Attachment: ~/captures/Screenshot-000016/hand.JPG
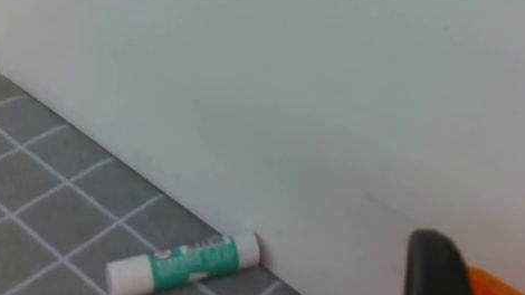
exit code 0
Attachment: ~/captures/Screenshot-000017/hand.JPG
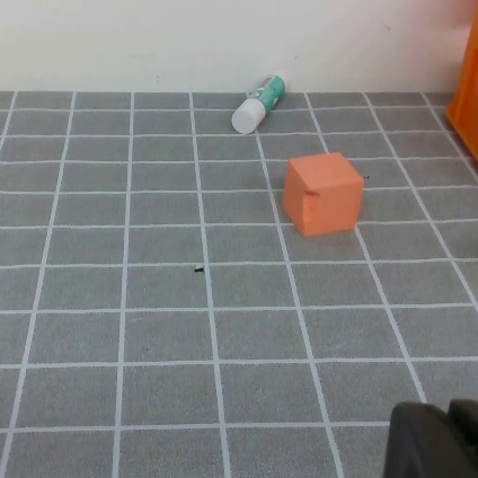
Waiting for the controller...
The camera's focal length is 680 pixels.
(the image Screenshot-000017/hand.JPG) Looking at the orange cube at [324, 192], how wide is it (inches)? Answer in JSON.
{"answer_in": 1.9}
